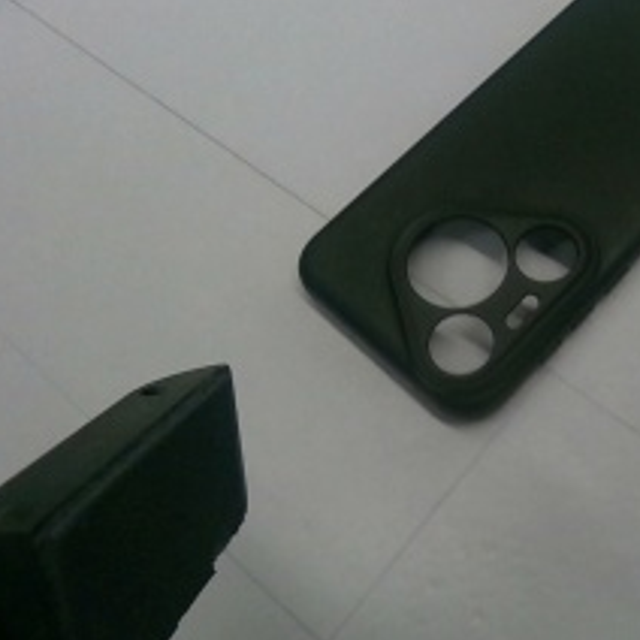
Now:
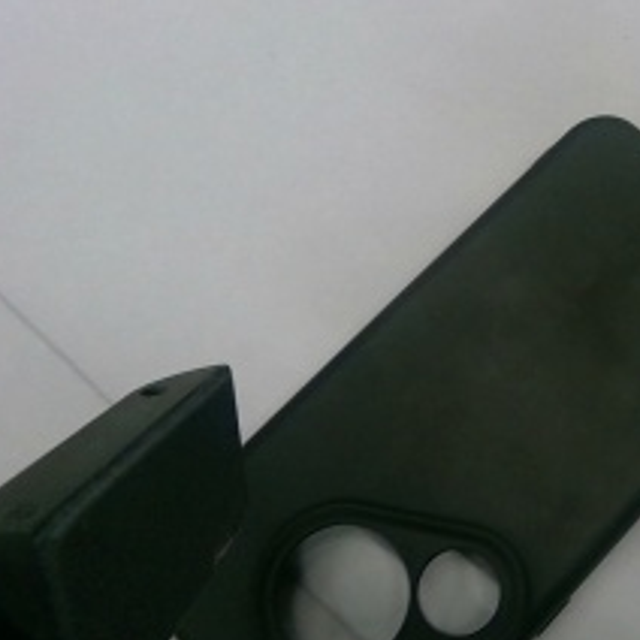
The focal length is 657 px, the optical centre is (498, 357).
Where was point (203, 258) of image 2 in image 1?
[333, 75]
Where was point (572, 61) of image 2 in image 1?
out of view
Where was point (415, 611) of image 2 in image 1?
[513, 267]
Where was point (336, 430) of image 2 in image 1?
[445, 160]
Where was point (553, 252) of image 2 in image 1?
[601, 42]
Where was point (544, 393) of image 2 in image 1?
[600, 130]
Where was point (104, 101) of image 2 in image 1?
out of view
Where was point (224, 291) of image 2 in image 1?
[350, 95]
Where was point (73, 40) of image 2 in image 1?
out of view
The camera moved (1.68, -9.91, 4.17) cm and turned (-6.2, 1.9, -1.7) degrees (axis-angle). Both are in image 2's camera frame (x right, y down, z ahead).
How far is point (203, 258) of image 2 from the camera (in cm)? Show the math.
Match in image 1: (333, 75)
Lens distortion: small
Without the rotation = (333, 75) rotated by (6.2, -1.9, 1.7) degrees = (310, -22)
Shift in y = -22 - 258 = -280 px
Pixels from centre = -22 - 357 = -379 px
Depth = (focal length * move down - pixels from centre * move ahead) / shift = (657 * (-9.91) - (-379) * 4.17) / (-280) = (-6510.87 - (-1580.43)) / (-280) = -4930.44 / (-280) = 17.6 cm
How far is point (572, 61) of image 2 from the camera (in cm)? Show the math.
Match in image 1: out of view, so can't triangulate
Depth ~ 18.8 cm
